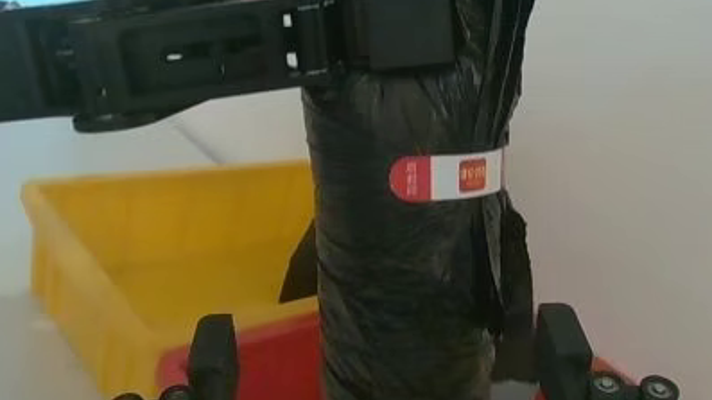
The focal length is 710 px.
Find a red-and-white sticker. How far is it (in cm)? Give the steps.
Pixel: (440, 176)
Edge pixels: (389, 181), (500, 172)
Apparent size = sqrt((500 - 389)^2 + (181 - 172)^2) = 111 px
True size: about 2.5 cm
Depth = focal length * true size / apparent size = 710 * 2.5 / 111 = 16.0 cm
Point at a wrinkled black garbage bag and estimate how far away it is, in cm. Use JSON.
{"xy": [424, 284], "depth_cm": 15.6}
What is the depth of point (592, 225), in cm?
42.5
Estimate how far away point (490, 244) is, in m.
0.161
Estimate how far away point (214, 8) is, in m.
0.137
